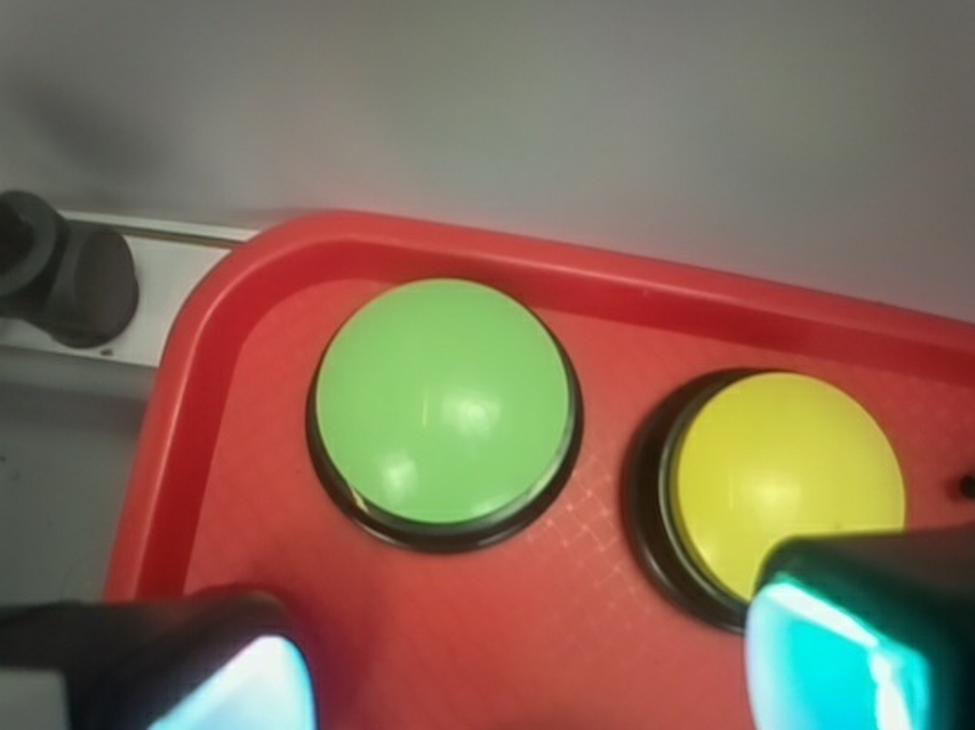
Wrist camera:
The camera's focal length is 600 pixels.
**Question:** Suppose the frame were flipped horizontally; would the green button @ 445,405 then be leftward of the yellow button @ 784,485?
**Answer:** no

**Question:** To grab the yellow button @ 784,485 from the side while staying clear of the green button @ 445,405, approach from its left or right side, camera's view?
**Answer:** right

